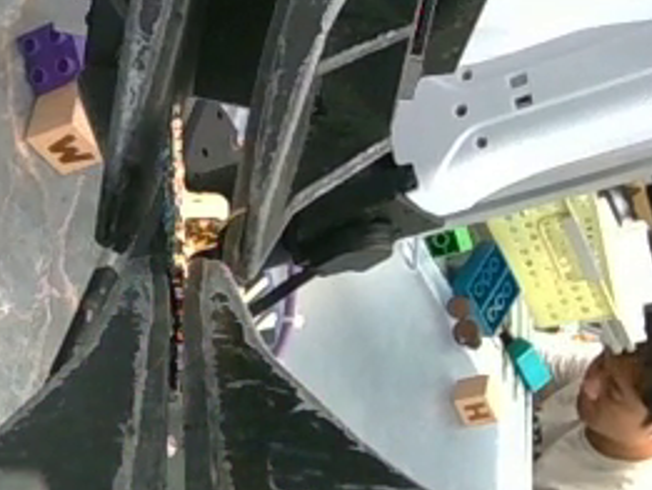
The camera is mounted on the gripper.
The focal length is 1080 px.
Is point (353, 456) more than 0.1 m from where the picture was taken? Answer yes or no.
No
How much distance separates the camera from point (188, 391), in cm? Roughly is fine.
About 10 cm
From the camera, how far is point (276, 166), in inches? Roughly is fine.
About 6 in
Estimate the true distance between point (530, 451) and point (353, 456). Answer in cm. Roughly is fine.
About 108 cm
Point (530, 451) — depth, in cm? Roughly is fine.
About 113 cm
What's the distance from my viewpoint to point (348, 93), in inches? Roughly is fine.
About 9 in
